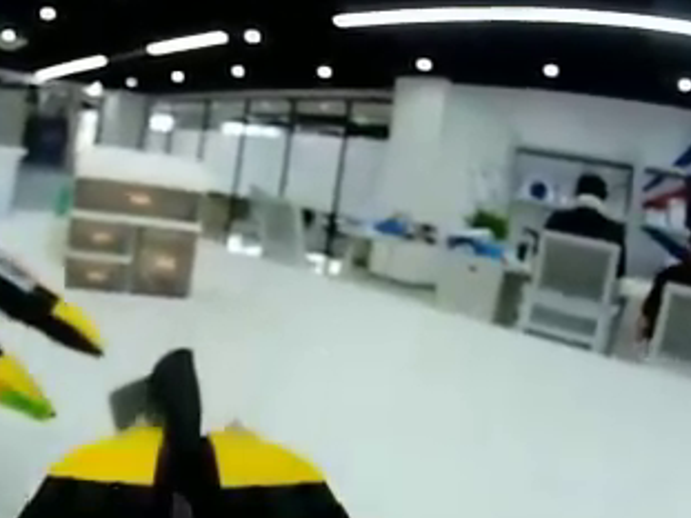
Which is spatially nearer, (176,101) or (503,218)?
(503,218)

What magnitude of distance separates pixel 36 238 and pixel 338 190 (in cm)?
522.4

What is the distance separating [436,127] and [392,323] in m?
4.92

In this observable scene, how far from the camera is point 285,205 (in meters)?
2.94

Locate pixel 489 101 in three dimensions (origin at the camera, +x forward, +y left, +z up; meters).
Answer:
(5.287, -1.832, 1.785)

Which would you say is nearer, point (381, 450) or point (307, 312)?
point (381, 450)

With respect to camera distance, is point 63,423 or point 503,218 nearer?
point 63,423

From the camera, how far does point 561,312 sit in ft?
7.58

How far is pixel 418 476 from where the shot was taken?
42.4cm

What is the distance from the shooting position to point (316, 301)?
3.434 feet

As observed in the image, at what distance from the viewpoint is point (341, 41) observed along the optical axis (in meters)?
5.27

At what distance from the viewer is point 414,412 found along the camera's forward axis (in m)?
0.57

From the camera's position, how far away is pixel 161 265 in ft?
2.57

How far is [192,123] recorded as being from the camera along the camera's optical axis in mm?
5585

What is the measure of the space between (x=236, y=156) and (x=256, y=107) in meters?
0.74

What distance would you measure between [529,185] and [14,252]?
5260mm

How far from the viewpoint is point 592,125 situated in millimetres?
4771

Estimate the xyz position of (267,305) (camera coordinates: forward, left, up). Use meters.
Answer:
(0.924, 0.152, -0.093)

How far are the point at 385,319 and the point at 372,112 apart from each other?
5.32 metres

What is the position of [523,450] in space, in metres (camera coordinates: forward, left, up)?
(0.504, -0.226, -0.223)

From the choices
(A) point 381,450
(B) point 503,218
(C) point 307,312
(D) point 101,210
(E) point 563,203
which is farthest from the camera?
(E) point 563,203

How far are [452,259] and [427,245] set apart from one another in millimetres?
269

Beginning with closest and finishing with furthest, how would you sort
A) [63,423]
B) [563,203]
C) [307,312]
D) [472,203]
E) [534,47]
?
[63,423], [307,312], [534,47], [563,203], [472,203]
